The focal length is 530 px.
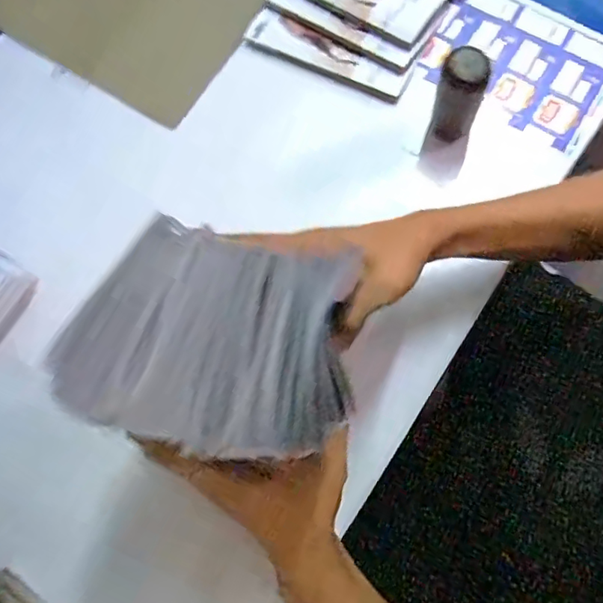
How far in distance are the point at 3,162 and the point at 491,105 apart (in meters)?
0.492

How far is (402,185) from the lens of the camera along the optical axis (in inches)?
21.82

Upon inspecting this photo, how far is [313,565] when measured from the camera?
1.192 feet

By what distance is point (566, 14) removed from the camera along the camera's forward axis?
516 mm

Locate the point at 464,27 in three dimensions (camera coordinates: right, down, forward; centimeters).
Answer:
(17.3, -29.1, 52.7)

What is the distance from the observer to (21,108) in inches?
22.39

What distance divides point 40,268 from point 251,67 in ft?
0.944

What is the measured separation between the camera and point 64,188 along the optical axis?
1.823ft

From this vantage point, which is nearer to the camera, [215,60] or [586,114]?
[586,114]

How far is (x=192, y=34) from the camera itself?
628mm

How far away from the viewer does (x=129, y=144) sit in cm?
55.7

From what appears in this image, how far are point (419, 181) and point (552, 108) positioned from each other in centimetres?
15.1

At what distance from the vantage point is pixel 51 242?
54.8 centimetres

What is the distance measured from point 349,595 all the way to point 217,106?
17.80 inches

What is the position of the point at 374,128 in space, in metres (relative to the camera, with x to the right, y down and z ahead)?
(0.076, -0.180, 0.534)

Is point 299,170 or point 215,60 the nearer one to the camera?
point 299,170

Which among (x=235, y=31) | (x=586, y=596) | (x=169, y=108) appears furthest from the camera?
(x=169, y=108)

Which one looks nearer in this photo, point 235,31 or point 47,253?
point 47,253

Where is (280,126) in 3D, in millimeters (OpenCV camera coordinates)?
(-21, -185, 552)

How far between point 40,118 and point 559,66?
533mm

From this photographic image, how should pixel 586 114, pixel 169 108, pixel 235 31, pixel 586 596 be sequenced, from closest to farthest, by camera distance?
pixel 586 596
pixel 586 114
pixel 235 31
pixel 169 108

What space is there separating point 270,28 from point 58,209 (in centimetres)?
28.3

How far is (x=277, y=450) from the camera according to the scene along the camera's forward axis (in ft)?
0.867
